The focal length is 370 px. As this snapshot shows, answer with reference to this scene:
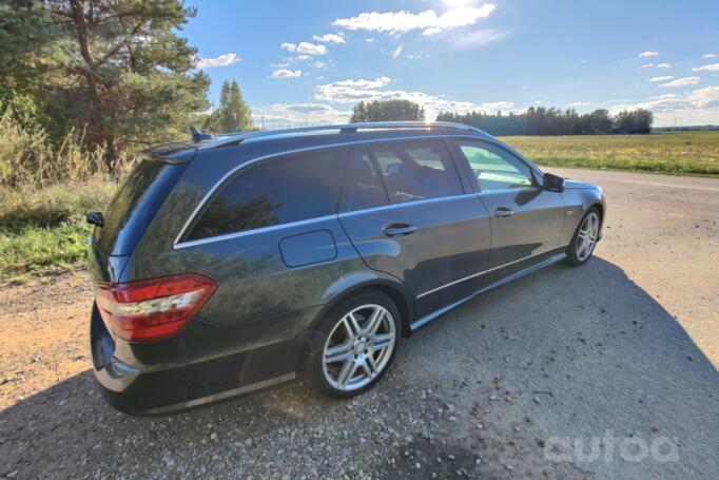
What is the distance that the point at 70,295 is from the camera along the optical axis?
379cm

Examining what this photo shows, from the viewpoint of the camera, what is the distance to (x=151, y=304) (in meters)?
1.72

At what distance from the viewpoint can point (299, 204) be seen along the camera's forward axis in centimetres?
215

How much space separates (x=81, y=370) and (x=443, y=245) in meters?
2.77

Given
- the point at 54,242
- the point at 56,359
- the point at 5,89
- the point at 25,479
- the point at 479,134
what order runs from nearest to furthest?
1. the point at 25,479
2. the point at 56,359
3. the point at 479,134
4. the point at 54,242
5. the point at 5,89

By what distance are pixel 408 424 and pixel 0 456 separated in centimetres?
222

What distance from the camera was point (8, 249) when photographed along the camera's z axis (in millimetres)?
4637

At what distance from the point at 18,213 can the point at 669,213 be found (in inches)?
448

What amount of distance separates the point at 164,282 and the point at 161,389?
1.80ft

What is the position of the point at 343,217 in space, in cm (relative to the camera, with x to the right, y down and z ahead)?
(-10, -14, 229)

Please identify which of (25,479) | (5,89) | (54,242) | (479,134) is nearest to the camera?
(25,479)

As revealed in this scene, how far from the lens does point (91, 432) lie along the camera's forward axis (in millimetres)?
2168

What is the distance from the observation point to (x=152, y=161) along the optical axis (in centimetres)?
223

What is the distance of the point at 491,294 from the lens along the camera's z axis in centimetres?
385

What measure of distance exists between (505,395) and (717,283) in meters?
3.44

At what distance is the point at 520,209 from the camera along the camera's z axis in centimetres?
346

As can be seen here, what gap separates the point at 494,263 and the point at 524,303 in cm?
70

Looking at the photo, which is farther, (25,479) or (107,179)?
(107,179)

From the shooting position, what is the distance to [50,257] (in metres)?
4.55

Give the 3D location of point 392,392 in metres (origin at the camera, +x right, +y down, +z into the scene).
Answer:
(0.22, 1.01, 2.49)

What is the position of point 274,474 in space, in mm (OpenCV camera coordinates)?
(-434, 1196, 1914)

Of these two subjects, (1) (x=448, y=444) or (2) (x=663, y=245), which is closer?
(1) (x=448, y=444)

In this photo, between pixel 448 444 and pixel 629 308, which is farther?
pixel 629 308
